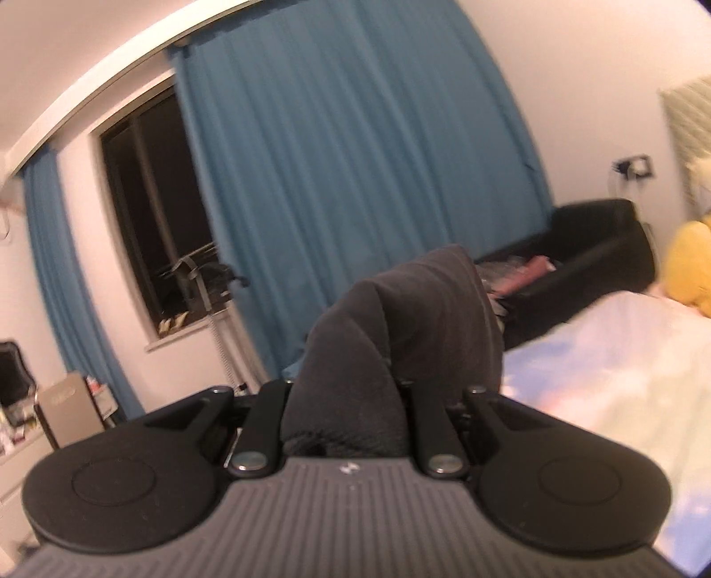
> Tell me the distance between the camera and point x=225, y=254. Answer in meters.
Approximately 1.41 metres
> At what distance from the camera does the black sofa at x=591, y=258 appear? Answer in meters.
Approximately 0.82 metres
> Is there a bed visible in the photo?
Yes, on the right.
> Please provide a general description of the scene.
The photo shows a bedroom with white walls, a window and long blue curtains. A bed with pale, multicoloured bedding is on the right, with a black seat behind it. In the foreground, a dark gripper holds a piece of dark grey fabric.
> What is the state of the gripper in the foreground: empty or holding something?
Holding something.
> Estimate how far point x=577, y=186 lies from the black sofa at x=591, y=258 in the physical scene. Answer in meters.
Approximately 0.66 metres
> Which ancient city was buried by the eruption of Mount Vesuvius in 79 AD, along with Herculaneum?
Pompeii.
